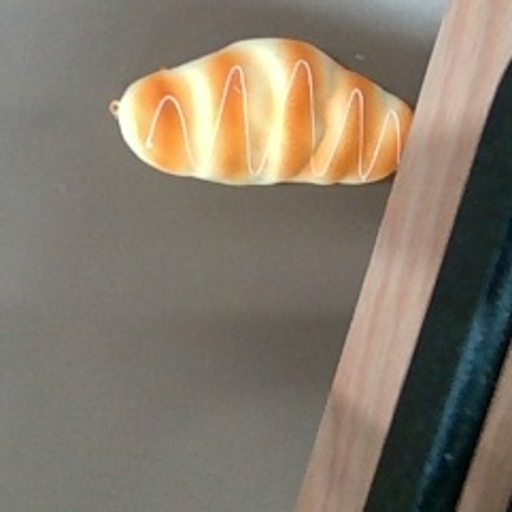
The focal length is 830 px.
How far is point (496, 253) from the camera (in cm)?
10.0
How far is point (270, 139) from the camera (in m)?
0.331
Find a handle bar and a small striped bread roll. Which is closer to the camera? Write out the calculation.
Handle bar: pixel (510, 294), depth ≈ 10.0 cm
Small striped bread roll: pixel (253, 115), depth ≈ 32.7 cm
Depths: 10.0 < 32.7
Answer: handle bar
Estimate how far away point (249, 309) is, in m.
0.384
